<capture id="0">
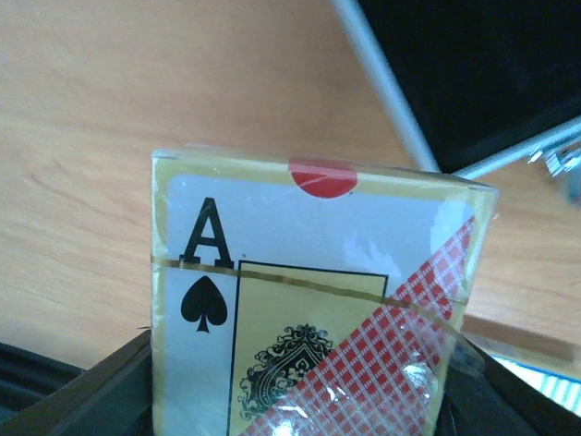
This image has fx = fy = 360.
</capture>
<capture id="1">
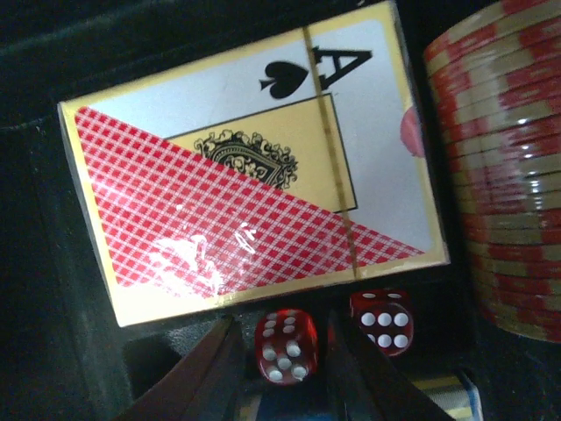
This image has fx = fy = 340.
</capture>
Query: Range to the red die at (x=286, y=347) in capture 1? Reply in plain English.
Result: The red die at (x=286, y=347) in capture 1 sits about 0.089 metres away.
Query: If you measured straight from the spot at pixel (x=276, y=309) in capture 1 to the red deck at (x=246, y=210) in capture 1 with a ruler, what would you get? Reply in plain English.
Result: Roughly 0.034 metres.
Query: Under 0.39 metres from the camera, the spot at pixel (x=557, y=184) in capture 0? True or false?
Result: True
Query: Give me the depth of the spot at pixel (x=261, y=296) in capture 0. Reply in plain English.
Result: 0.070 metres or so.
